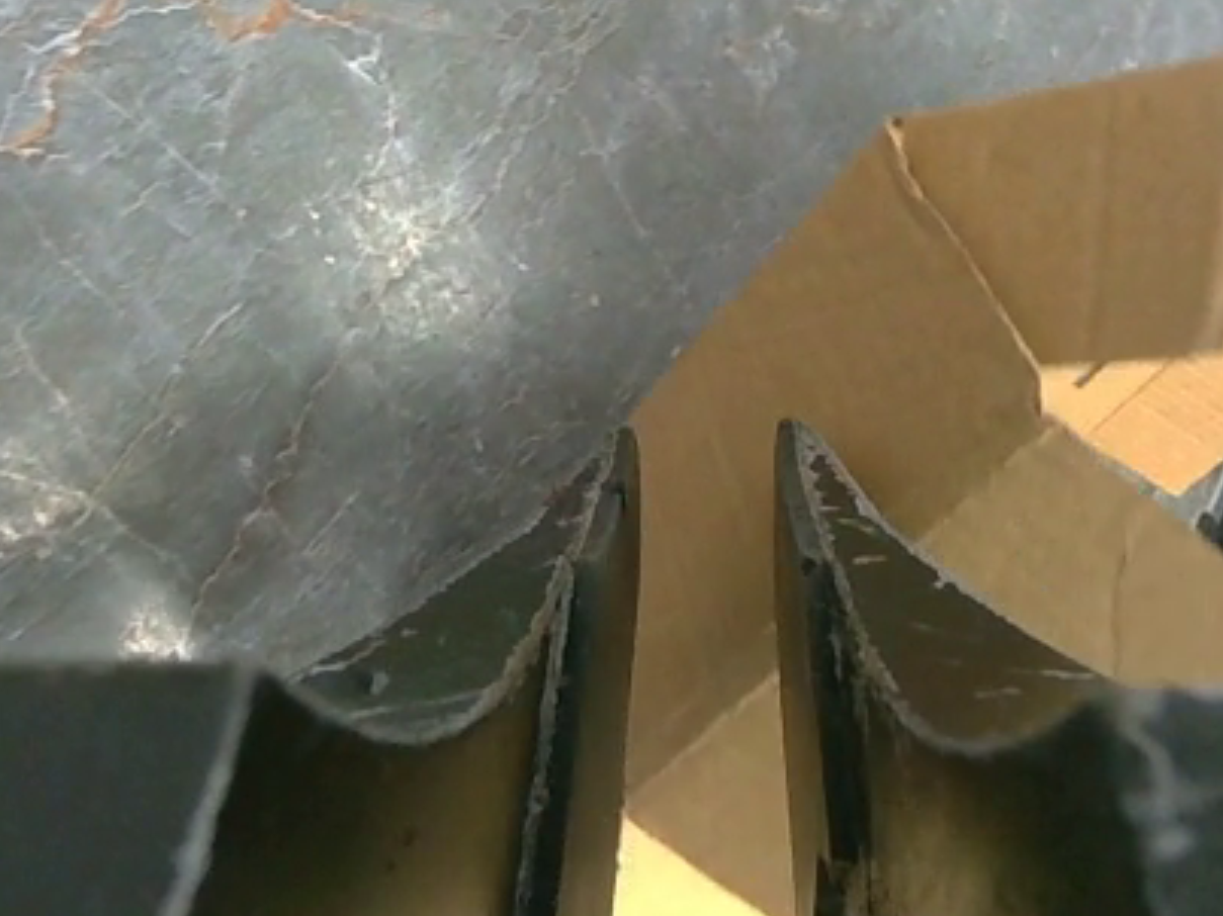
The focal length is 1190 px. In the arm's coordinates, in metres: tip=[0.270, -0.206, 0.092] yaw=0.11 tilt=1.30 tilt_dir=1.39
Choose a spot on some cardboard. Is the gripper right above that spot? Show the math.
Cardboard: at (1021, 283)
Going straight down, the gripper lands at: (353, 523)
Offset right in the picture ≈ 0.024 m
Offset up in the picture ≈ 0.020 m
Picture right, in the arm's axes = (cos(yaw), sin(yaw)) = (cos(0.11), sin(0.11)) = (0.994, 0.110)
Picture up, in the arm's axes = (-sin(yaw), cos(yaw)) = (-0.110, 0.994)
Move = offset right · picture right + offset up · picture up = 0.024 · (0.994, 0.110) + 0.020 · (-0.110, 0.994) = (0.022, 0.023) m
New position = tip + move = (0.270, -0.206) + (0.022, 0.023) = (0.292, -0.183) m
Length of the move = √(0.022² + 0.023²) = 0.032 m
Lined up (within 0.02 m)? 0.032 ≥ 0.02, so no
